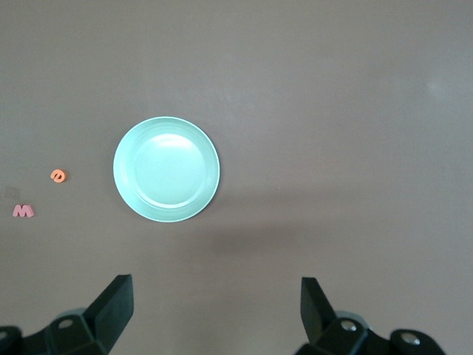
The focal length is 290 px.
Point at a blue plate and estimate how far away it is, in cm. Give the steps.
Location: (166, 166)
Opposite edges: (113, 169), (219, 169)
Size in the image = 219 − 113 = 106 px
True size ≈ 19.8 cm
Depth = focal length × true size / size in the image = 290 × 19.8 / 106 = 54.2 cm
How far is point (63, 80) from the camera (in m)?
0.54
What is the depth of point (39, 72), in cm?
53.4
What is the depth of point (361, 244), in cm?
57.7
